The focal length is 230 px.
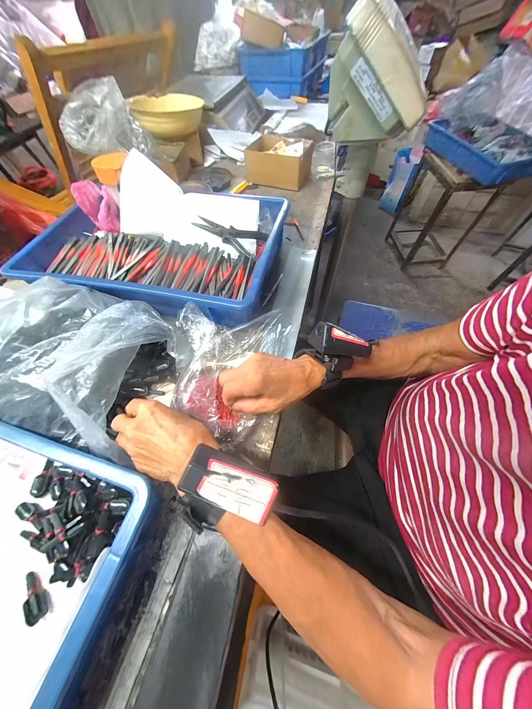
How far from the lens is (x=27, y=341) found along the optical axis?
246mm

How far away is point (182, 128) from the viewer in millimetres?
601

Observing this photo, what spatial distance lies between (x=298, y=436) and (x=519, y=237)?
1.58m

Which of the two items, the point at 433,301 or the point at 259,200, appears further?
the point at 433,301

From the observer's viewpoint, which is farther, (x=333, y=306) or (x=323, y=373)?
(x=333, y=306)

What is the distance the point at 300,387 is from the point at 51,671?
271 mm

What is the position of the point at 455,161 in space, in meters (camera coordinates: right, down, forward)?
(0.764, -0.779, 0.920)

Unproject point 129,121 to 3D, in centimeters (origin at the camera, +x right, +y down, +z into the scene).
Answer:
(-30.3, -51.9, 50.7)

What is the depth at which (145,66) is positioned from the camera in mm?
670

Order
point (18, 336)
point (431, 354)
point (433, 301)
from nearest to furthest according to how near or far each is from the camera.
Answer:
point (18, 336)
point (431, 354)
point (433, 301)

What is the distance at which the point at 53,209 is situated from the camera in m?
0.91

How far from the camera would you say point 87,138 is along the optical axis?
18.87 inches

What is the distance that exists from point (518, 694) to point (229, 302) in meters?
0.35

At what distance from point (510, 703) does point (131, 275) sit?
1.710 ft

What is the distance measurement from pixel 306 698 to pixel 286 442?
618 mm

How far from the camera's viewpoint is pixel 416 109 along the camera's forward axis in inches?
12.97

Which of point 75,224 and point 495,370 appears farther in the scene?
point 75,224

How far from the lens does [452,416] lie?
0.23 meters

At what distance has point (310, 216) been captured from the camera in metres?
0.52

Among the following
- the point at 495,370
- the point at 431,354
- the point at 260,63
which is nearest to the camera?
the point at 495,370

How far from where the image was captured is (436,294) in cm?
122.3

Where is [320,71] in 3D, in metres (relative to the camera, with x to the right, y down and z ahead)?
(0.261, -1.366, 1.099)

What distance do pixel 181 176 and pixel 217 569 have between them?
2.503ft
